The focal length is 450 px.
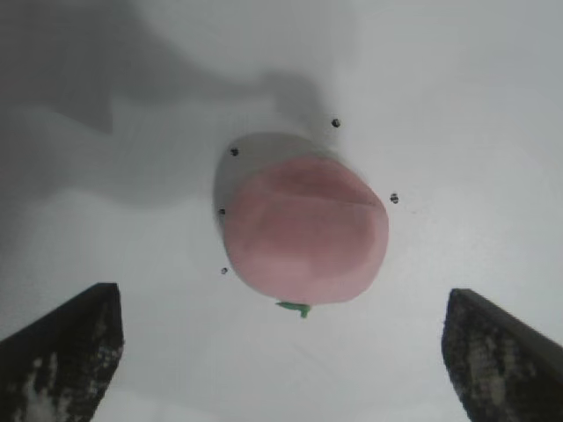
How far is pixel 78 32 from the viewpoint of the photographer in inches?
6.87

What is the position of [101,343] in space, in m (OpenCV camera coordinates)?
(-0.044, 0.034, 0.108)

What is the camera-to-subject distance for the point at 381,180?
0.182m

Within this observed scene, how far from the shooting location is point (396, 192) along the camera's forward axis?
0.183 metres

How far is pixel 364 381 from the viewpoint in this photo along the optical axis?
192mm

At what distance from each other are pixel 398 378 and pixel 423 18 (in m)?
0.145

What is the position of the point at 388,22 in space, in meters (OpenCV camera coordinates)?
(0.039, -0.068, 0.171)

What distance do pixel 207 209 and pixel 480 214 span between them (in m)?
0.110

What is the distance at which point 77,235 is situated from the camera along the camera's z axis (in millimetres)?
184

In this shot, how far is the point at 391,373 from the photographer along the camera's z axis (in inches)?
7.53

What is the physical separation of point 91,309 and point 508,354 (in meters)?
0.090

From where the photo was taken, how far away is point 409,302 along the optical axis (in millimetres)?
187

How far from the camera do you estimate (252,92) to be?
176 millimetres

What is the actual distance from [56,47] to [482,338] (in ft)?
0.577

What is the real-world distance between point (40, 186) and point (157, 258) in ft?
0.176

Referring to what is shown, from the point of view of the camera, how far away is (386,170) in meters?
0.181

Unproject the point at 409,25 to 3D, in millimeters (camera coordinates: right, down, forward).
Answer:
(47, -66, 172)

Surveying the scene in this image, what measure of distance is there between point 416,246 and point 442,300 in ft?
0.085
